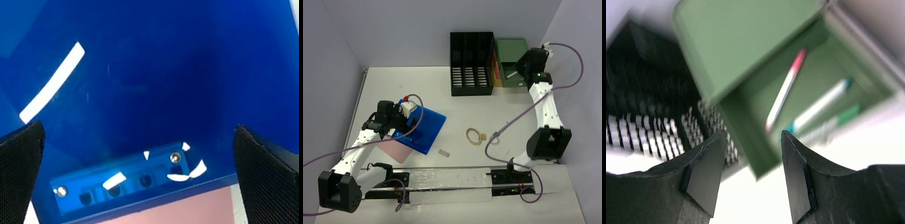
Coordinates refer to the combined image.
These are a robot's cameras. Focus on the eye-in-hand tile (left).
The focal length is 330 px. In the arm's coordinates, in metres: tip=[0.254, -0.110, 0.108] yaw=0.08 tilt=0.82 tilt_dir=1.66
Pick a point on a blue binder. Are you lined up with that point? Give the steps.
Blue binder: at (133, 12)
Going straight down, the gripper lands at: (142, 107)
Offset right in the image ≈ -0.007 m
Offset up in the image ≈ 0.069 m
Image right, in the arm's axes = (cos(yaw), sin(yaw)) = (cos(0.08), sin(0.08)) = (0.997, 0.080)
Image up, in the arm's axes = (-sin(yaw), cos(yaw)) = (-0.080, 0.997)
Move = offset right × image right + offset up × image up = -0.007 × (0.997, 0.080) + 0.069 × (-0.080, 0.997) = (-0.012, 0.068) m
Target = tip + move = (0.254, -0.110) + (-0.012, 0.068) = (0.242, -0.042) m
Length of the move = √((-0.012)² + 0.068²) = 0.069 m
Lined up (within 0.02 m)? 0.069 ≥ 0.02, so no
